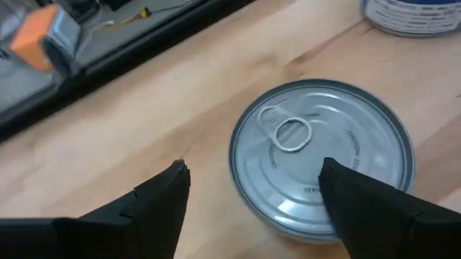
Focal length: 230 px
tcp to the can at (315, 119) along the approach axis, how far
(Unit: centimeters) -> 2.3 cm in the pointing direction.
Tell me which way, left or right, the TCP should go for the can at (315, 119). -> Easy: right.
